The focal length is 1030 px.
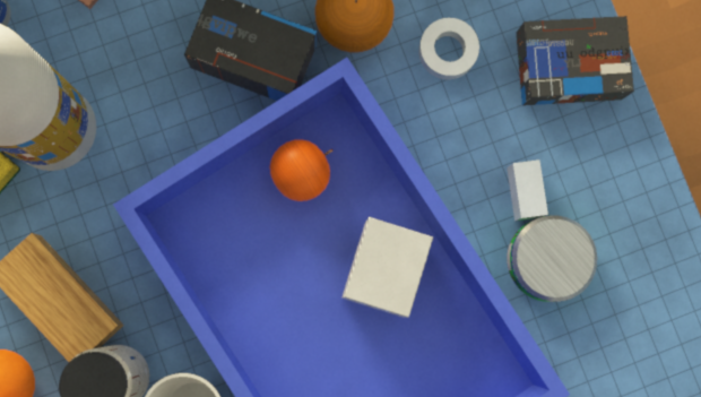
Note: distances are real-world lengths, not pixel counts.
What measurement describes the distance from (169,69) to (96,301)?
0.802ft

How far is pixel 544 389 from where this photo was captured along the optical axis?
3.191 feet

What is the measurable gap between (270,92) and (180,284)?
210 millimetres

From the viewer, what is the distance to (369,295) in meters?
0.957

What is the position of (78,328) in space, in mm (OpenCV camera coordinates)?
(-260, 124, 985)

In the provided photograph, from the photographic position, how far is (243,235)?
1032 mm

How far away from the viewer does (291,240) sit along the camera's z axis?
103.4 centimetres

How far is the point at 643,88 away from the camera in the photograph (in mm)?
1067

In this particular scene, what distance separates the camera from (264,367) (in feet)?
3.343

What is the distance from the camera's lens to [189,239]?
1.030m

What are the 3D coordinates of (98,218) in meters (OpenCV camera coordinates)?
(-0.251, 0.020, 1.032)

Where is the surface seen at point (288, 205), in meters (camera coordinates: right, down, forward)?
(-0.062, 0.007, 1.037)

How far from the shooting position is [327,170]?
998 millimetres

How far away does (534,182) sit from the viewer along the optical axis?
1.019 metres
